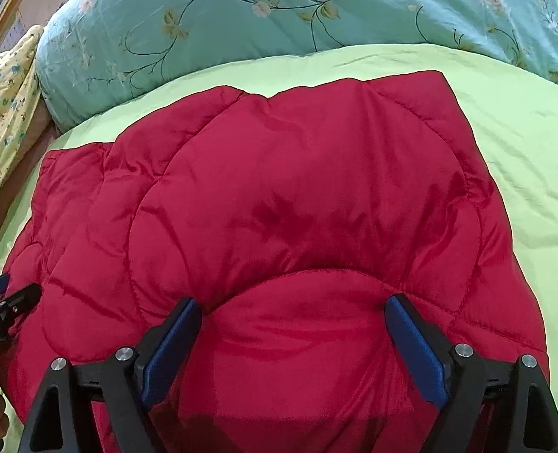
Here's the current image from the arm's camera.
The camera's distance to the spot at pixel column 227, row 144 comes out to 0.136 metres.
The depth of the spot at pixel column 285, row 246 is 0.117 metres.
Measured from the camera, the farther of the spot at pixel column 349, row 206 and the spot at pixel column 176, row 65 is the spot at pixel column 176, row 65.
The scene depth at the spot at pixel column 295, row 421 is 0.082 metres.
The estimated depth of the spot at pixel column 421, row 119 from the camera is 0.121 metres.
